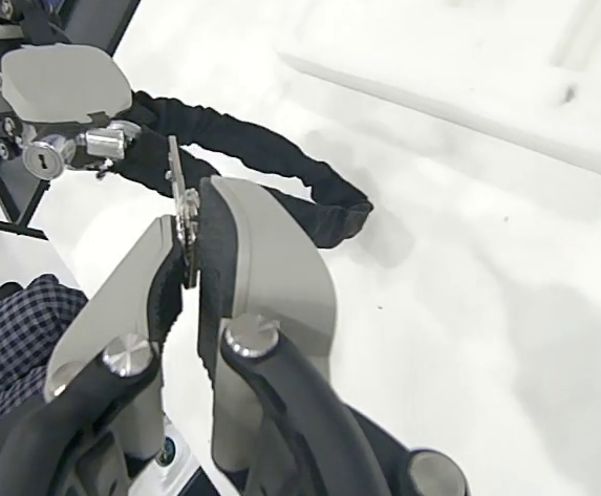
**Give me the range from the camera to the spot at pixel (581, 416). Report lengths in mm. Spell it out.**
Three hundred forty-six millimetres

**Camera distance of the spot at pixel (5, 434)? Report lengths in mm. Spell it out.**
Seventy-two millimetres

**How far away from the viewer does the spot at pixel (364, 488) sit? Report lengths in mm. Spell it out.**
Seventy millimetres

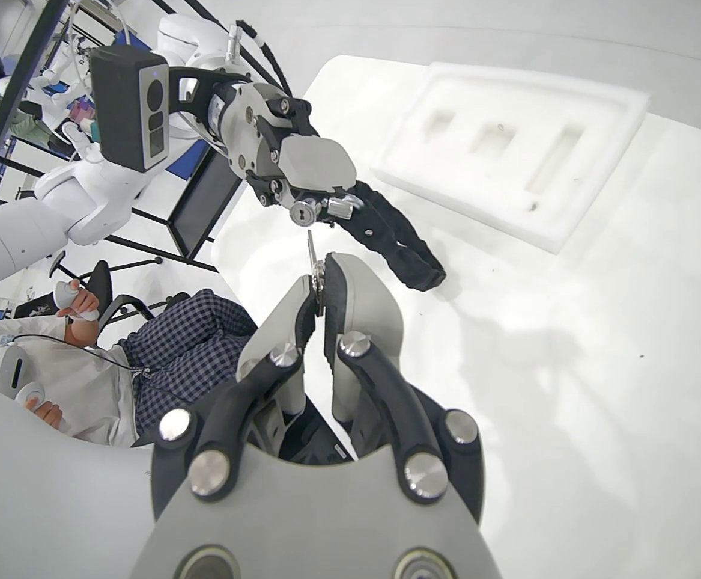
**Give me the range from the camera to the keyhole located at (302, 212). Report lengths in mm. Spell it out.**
One hundred ninety-five millimetres

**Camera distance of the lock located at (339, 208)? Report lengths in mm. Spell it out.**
One hundred ninety-nine millimetres

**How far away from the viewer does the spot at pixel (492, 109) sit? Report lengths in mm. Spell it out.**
Four hundred millimetres

